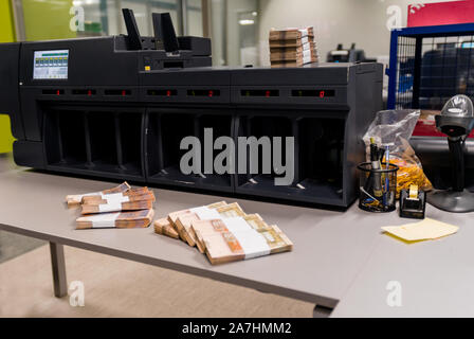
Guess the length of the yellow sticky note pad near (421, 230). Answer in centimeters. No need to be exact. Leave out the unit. 13
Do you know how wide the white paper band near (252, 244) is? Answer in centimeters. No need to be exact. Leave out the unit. 5
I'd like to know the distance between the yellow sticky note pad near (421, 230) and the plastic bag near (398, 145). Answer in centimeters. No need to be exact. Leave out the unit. 23
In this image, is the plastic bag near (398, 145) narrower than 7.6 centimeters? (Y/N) N.
